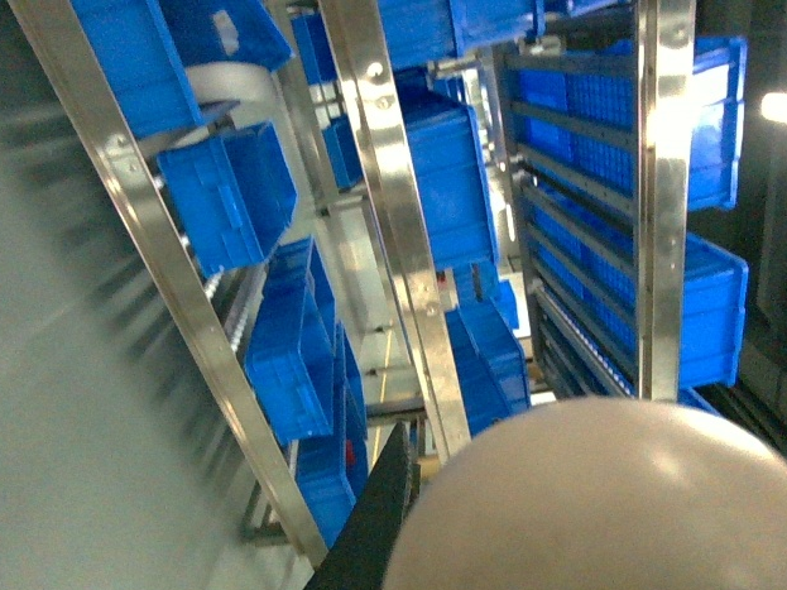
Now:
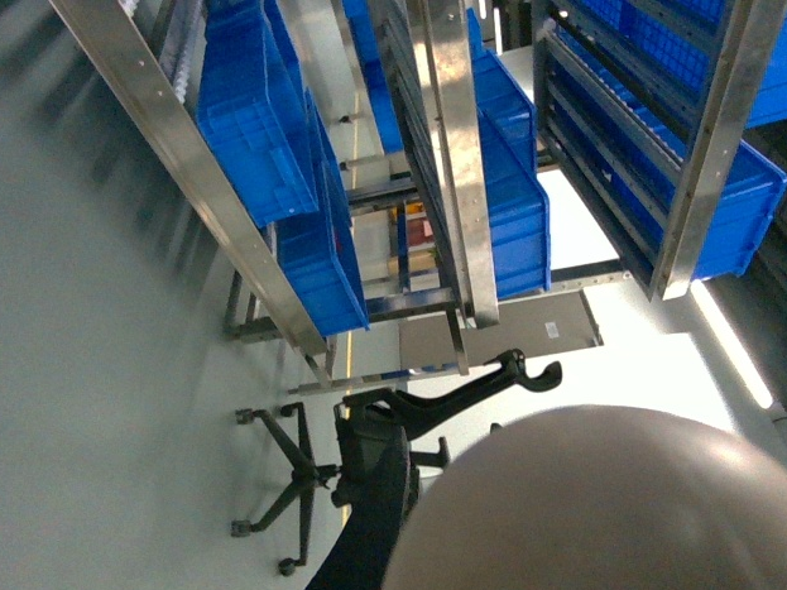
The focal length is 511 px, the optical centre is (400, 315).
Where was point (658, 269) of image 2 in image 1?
hidden
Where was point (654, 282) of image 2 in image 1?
hidden
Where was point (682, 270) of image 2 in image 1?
hidden
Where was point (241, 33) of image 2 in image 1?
[288, 294]
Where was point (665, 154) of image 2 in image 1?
hidden
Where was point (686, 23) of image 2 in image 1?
[625, 307]
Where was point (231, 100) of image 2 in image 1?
[271, 349]
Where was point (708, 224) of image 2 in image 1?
hidden
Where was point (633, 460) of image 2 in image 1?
out of view
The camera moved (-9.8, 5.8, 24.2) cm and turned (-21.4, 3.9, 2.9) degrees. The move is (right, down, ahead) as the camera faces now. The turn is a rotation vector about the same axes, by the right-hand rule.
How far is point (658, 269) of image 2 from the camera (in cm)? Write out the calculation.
Same point in image 1: hidden, so can't triangulate
Depth ≈ 146.7 cm
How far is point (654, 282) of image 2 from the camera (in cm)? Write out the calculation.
Same point in image 1: hidden, so can't triangulate
Depth ≈ 151.8 cm
